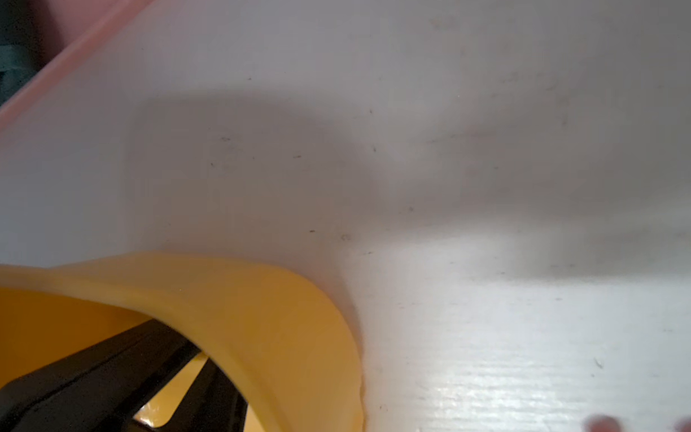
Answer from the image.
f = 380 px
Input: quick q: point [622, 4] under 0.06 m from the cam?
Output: No
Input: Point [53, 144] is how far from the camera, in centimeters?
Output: It's about 21.1 cm away.
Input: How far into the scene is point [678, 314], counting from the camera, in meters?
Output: Roughly 0.103 m.
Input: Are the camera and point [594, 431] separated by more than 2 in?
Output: Yes
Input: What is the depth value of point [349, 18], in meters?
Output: Around 0.135 m.
